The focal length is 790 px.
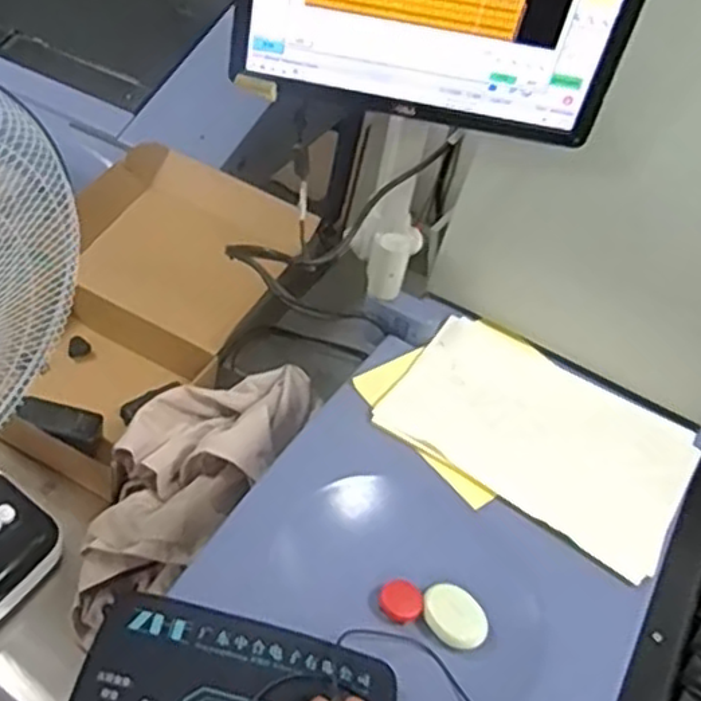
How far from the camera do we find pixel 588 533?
849 millimetres

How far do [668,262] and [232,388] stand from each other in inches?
22.42

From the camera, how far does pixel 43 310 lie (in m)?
0.873

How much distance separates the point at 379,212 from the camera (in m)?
0.983

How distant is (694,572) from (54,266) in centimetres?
73.6

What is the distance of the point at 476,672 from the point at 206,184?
947 mm

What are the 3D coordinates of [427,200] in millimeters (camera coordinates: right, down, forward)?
(94, -188, 1003)

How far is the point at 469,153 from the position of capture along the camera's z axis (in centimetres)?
95.4

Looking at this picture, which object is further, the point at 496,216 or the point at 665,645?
the point at 496,216

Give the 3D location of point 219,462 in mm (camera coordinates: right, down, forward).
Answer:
(-169, 143, 1010)

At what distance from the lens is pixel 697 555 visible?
855mm

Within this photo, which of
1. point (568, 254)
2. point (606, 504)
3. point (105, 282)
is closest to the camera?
point (606, 504)

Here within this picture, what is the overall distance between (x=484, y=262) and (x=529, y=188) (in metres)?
0.113

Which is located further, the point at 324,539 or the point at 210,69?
the point at 210,69

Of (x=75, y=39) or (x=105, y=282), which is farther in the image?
(x=75, y=39)

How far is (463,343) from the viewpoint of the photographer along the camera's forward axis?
1013 mm

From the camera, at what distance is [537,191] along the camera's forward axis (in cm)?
95.3

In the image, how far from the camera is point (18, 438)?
3.393ft

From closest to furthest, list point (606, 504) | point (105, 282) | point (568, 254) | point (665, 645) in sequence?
point (665, 645)
point (606, 504)
point (568, 254)
point (105, 282)

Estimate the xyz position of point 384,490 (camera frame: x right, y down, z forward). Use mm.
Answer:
(33, 144, 843)

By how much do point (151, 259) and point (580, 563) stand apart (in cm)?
83.5

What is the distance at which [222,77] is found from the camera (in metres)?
1.509

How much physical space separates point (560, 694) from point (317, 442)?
12.61 inches
